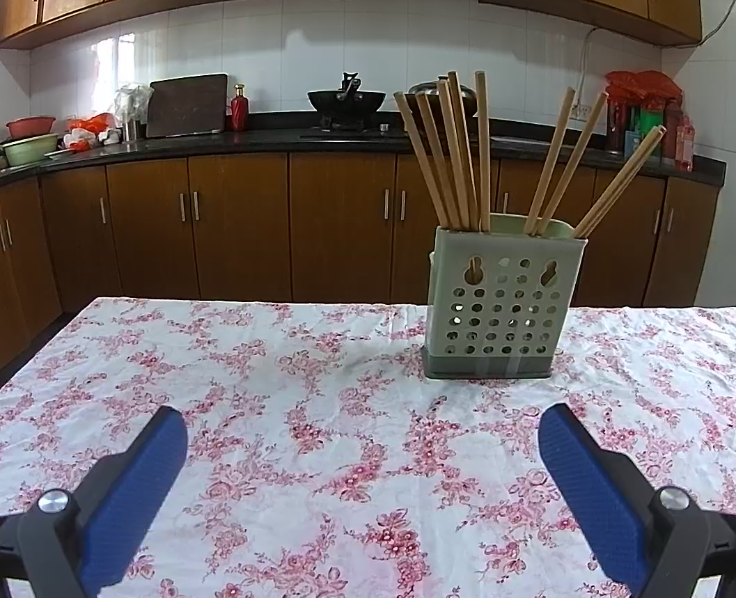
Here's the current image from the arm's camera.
1. What's the 3D distance pixel (210,356) to pixel (554,438) (inches)? A rough figure will do. Return JSON.
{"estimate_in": 14}
2. What's the 3D distance pixel (287,382) to pixel (28,186) (inches)? A rough figure will do. Return JSON.
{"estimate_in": 67}
3. What's the 3D distance pixel (239,266) to pixel (202,248) (inches)? A rough figure will do. Return JSON.
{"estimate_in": 6}
4. Let me know the depth of pixel (239,266). (Unit: inches) A rough figure will do. Return JSON.
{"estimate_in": 61}
5. Depth estimate for pixel (28,186), please. (Unit: inches) A rough figure will do. Return JSON.
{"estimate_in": 51}
6. What is the depth value of pixel (210,356) (inches)? A rough figure will do. Return JSON.
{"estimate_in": 16}
7. does pixel (202,248) sit closer to the lens than pixel (287,382) does
Return JSON.
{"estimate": false}
